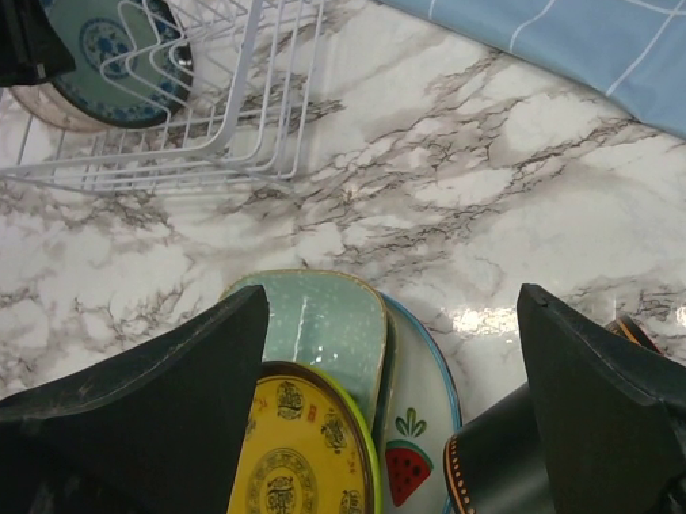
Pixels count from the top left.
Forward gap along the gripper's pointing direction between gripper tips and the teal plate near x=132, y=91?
33.4 centimeters.
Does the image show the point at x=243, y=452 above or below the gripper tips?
Below.
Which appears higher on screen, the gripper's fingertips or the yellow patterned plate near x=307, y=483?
The gripper's fingertips.
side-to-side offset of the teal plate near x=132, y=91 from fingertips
25.0 centimeters left.
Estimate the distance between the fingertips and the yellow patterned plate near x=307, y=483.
20.0 centimeters.
